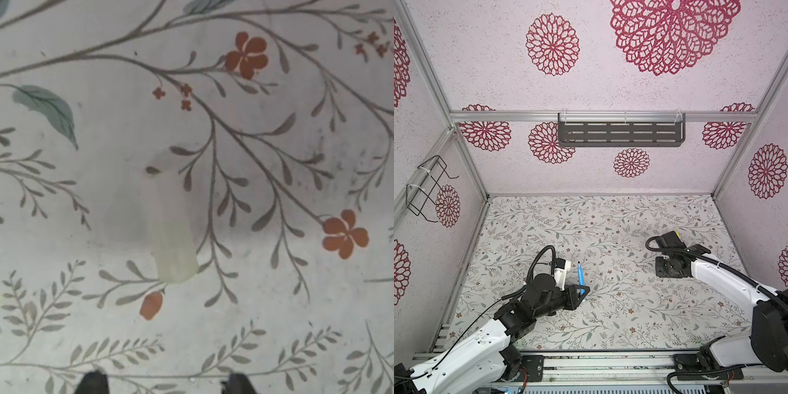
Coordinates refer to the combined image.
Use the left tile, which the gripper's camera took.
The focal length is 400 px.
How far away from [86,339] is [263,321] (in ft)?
0.227

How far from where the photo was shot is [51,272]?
0.477ft

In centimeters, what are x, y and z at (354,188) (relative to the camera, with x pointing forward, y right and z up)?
(16.1, 6.1, 0.4)

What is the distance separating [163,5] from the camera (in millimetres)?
136

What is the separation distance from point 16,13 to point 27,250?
3.07 inches

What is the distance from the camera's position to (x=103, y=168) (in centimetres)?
14.2

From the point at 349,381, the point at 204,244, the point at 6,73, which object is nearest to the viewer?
the point at 6,73

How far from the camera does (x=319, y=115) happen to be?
15.4 cm

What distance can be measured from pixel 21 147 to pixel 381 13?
0.460ft

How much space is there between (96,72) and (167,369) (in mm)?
109

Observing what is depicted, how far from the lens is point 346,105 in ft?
0.508

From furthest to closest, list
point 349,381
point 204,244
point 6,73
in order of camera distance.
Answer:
1. point 349,381
2. point 204,244
3. point 6,73

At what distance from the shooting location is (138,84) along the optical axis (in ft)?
0.458

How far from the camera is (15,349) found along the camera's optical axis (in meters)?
0.148

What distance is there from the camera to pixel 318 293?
0.166 metres

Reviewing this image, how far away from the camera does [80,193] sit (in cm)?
14.2

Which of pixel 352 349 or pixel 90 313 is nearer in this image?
pixel 90 313

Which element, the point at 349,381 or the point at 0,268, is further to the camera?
the point at 349,381

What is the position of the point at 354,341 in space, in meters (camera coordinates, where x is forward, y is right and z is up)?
(0.173, 0.063, -0.055)

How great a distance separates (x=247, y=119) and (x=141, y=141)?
4.0cm

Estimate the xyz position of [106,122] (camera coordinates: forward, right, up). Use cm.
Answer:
(14.0, -3.3, 2.5)

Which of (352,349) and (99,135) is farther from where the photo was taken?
(352,349)

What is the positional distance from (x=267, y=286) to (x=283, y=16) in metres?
0.096
